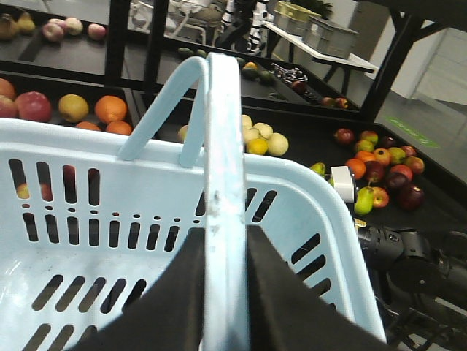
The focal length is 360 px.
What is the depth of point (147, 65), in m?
1.209
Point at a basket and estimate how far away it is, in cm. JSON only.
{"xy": [85, 251], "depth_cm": 32.2}
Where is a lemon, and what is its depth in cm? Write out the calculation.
Pixel: (74, 107)
Edges: (73, 94), (73, 122)
Size in the image = 122 - 94 = 28 px
Real size: about 7.9 cm
Distance = focal length * real size / size in the image = 360 * 7.9 / 28 = 101.6 cm
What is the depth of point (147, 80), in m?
1.243
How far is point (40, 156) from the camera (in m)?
0.231
